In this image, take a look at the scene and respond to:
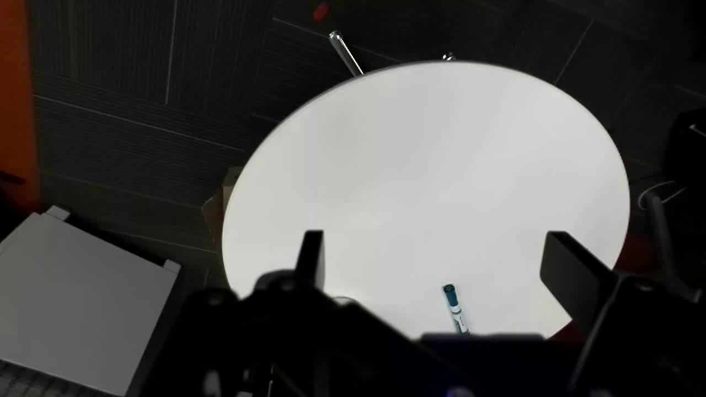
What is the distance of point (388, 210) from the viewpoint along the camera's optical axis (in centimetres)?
56.4

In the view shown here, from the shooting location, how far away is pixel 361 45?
3.630 ft

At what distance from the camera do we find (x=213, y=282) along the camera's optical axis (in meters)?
1.529

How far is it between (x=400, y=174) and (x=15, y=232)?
1.204m

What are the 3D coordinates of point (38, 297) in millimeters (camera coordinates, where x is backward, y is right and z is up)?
(-1074, -840, -261)

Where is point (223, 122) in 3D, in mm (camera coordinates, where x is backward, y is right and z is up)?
(-1200, -392, 229)

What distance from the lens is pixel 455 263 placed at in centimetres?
62.1

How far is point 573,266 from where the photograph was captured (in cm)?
13.7

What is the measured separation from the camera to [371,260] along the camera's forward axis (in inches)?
24.01

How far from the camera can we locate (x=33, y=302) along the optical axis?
105.7cm

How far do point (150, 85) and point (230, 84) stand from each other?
8.76 inches

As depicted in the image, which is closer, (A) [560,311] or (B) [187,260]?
(A) [560,311]

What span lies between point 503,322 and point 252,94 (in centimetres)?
88.2

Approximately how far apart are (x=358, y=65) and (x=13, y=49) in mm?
907

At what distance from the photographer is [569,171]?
54.6cm

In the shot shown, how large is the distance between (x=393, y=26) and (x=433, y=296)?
0.756 m

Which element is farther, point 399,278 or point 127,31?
point 127,31

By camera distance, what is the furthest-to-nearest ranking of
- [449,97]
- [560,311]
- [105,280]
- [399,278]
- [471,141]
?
[105,280] → [560,311] → [399,278] → [471,141] → [449,97]

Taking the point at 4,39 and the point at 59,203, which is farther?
the point at 59,203

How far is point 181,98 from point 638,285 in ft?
4.040

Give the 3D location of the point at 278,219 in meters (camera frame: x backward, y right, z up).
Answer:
(-0.561, -0.107, -0.029)

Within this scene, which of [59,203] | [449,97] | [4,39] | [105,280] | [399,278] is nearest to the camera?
[449,97]

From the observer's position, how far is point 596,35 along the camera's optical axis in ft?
3.745
